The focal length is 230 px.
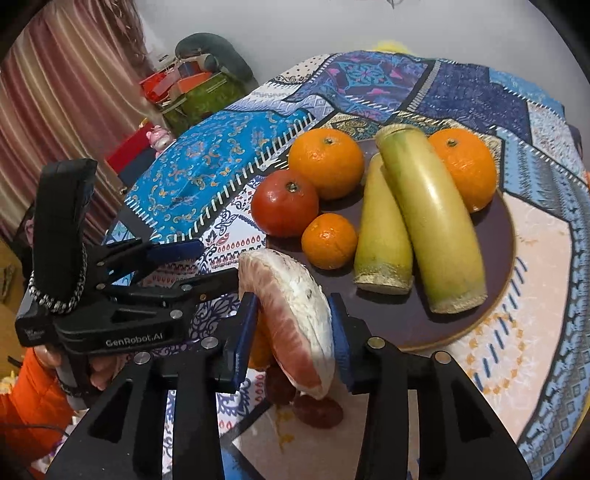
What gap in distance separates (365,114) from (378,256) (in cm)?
24.7

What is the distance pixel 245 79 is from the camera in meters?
1.199

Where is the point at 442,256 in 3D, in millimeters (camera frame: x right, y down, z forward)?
(76, 6, 95)

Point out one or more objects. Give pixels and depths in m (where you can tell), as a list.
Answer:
- plate [494, 295]
- peeled pomelo wedge [291, 318]: 0.095 m
- counter cloth [221, 163]: 0.272 m

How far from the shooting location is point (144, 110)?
46.12 inches

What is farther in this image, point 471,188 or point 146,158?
point 146,158

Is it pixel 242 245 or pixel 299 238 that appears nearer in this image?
pixel 299 238

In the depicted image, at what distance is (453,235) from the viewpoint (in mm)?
92

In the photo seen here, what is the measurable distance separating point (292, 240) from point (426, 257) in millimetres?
98

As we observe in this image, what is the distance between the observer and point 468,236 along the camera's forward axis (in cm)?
8.8

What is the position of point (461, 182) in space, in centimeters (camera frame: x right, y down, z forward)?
(11.0, -4.0, 11.1)

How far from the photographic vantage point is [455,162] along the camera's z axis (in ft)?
0.362

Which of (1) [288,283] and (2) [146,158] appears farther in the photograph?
(2) [146,158]

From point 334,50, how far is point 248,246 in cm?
128.5

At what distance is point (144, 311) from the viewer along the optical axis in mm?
100

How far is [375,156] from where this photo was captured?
164 mm

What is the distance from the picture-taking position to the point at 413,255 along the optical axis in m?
0.122

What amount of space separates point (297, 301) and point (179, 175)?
0.869 ft
